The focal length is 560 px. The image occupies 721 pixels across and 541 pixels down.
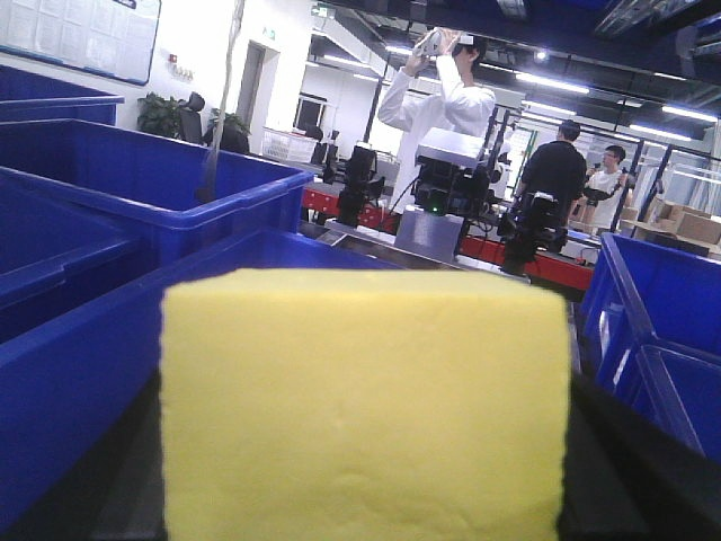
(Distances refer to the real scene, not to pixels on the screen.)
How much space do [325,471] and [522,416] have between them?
3.0cm

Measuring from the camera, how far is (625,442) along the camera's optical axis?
0.081 metres

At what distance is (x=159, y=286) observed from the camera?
0.501 m

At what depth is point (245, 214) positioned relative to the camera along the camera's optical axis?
2.372 feet

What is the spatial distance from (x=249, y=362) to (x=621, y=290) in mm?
744

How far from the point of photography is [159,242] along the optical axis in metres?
0.603

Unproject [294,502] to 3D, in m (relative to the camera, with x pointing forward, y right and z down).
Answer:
(0.083, -0.010, 0.037)

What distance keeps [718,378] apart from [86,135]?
955 millimetres

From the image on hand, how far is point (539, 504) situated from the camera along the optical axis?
0.278 ft

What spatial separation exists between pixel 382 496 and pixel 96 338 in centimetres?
39.3

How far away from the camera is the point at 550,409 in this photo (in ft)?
0.275

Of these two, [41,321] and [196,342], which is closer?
[196,342]

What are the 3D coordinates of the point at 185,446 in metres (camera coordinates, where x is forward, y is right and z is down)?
(0.081, -0.025, 0.028)

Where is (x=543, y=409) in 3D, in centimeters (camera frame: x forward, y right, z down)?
(8.3, 2.7, 2.3)

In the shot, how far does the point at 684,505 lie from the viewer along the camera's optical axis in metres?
0.066

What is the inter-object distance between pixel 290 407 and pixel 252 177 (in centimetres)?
85.1

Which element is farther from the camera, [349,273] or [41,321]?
[41,321]

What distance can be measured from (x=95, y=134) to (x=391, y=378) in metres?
0.980

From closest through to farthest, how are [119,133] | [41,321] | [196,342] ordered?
[196,342] < [41,321] < [119,133]

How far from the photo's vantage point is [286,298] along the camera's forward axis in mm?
78

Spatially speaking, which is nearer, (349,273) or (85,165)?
(349,273)

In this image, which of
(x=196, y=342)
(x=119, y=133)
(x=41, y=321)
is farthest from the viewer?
(x=119, y=133)

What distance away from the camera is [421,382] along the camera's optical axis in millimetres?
81
